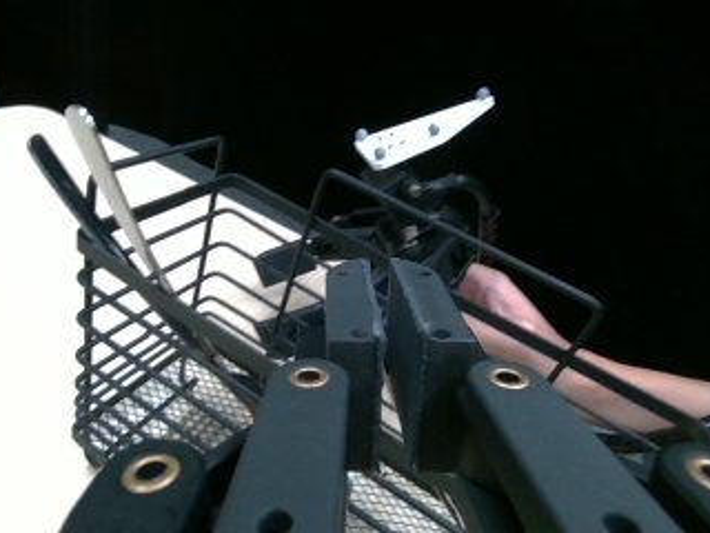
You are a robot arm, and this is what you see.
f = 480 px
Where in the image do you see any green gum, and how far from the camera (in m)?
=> Not found
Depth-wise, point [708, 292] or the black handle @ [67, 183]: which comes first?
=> The black handle @ [67, 183]
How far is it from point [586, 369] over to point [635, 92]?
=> Approx. 0.993 metres
